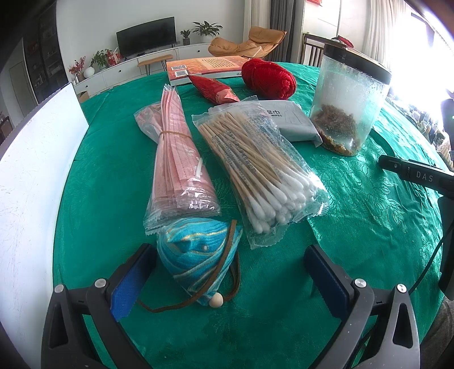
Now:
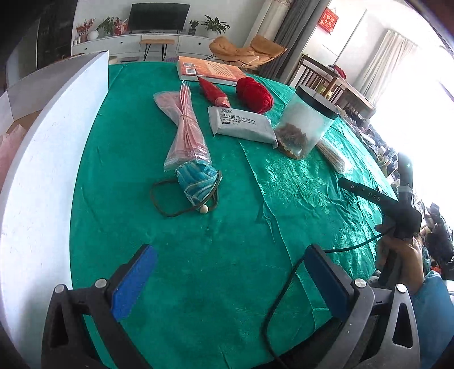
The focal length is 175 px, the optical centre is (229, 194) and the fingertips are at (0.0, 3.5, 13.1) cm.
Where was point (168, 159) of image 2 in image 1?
[148, 215]
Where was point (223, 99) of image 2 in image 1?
[225, 92]
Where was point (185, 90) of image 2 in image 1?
[169, 96]
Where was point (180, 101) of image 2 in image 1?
[161, 112]
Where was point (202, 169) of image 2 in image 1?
[186, 249]
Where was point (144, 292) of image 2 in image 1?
out of view
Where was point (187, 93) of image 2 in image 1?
[172, 99]
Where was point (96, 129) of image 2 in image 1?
[71, 180]
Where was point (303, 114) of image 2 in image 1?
[342, 86]
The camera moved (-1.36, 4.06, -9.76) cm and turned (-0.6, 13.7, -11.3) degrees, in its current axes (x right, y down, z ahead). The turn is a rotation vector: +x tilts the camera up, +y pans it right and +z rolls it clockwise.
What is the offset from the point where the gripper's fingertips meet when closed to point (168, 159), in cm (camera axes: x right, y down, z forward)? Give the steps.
Match in image 1: (148, 215)
Lens distortion: small
Without the rotation = (148, 215) rotated by (0.6, -13.7, 11.3) degrees = (87, 193)
Shift in x = 87 - 168 = -81 px
Pixels from centre = 87 - 229 = -142 px
Depth = (focal length * move right - pixels from centre * move ahead) / shift = (175 * (-1.36) - (-142) * (-9.76)) / (-81) = (-238 - 1385.92) / (-81) = -1623.92 / (-81) = 20.0 cm
Right of the camera ≈ -7.4 cm
Down from the camera ≈ -4.3 cm
From the fingertips = (right, down, depth) - fingertips = (-7.4, -4.3, 20.0) - (0.0, 3.5, 13.1) = (-7.4, -7.8, 6.9) cm
Between the fingers? no
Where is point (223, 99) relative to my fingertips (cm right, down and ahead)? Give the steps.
Match in image 1: (225, 92)
Lens distortion: too large to triangulate
Depth ≈ 28.7 cm
Right of the camera ≈ -1.2 cm
Down from the camera ≈ -17.6 cm
From the fingertips = (right, down, depth) - fingertips = (-1.2, -17.6, 28.7) - (0.0, 3.5, 13.1) = (-1.2, -21.1, 15.6) cm
Between the fingers? no
